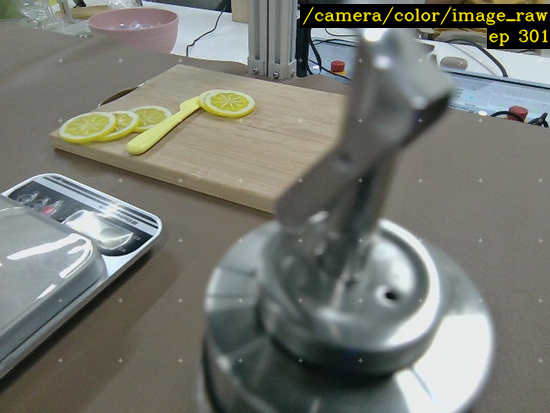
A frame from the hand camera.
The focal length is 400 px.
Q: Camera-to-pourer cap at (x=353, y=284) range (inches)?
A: 6.0 in
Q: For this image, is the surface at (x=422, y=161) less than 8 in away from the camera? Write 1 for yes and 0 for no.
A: 0
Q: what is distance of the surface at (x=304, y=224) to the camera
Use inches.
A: 6.0 in
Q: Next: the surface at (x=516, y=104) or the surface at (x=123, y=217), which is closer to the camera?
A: The surface at (x=123, y=217)
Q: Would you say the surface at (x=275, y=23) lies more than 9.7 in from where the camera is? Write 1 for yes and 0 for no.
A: 1
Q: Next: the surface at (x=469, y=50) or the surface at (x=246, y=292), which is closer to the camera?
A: The surface at (x=246, y=292)
